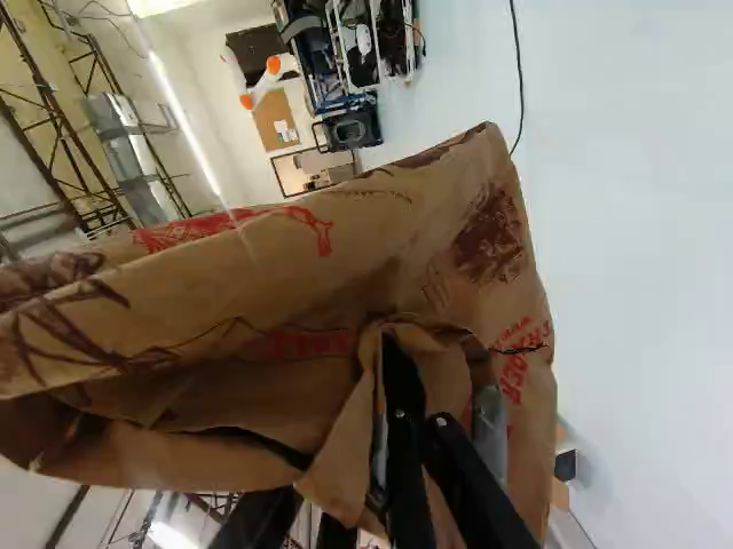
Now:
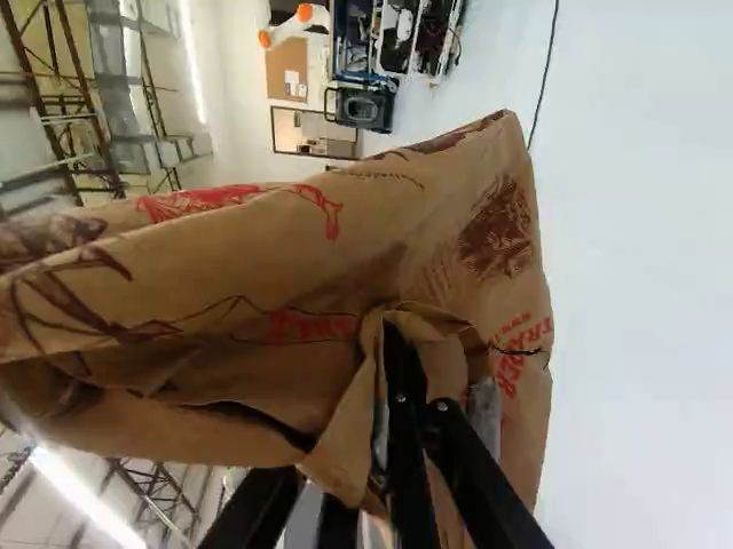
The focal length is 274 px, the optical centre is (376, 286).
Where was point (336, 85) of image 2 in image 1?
[320, 118]
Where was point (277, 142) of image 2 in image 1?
[285, 188]
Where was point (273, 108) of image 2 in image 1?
[272, 159]
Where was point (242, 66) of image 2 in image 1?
[236, 133]
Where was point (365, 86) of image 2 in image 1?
[347, 108]
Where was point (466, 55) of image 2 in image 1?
[431, 44]
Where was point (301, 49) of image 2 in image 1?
[281, 98]
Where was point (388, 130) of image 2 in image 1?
[380, 141]
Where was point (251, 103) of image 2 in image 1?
[253, 162]
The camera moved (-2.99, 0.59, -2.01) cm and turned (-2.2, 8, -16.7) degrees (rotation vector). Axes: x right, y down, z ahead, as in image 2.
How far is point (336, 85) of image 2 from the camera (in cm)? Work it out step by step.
Same point in image 1: (320, 118)
Lens distortion: small
With the camera's turn undone = (320, 118) rotated by (2.2, -8, 16.7) degrees = (333, 83)
Disparity in x = 333 - 336 = -3 px, too small to triangulate
Depth by eye ~ 383.7 cm
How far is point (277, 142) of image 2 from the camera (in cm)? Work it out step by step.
Same point in image 1: (285, 188)
Lens distortion: small
With the camera's turn undone = (285, 188) rotated by (2.2, -8, 16.7) degrees = (276, 141)
Disparity in x = 276 - 277 = -1 px, too small to triangulate
Depth by eye ~ 657.1 cm
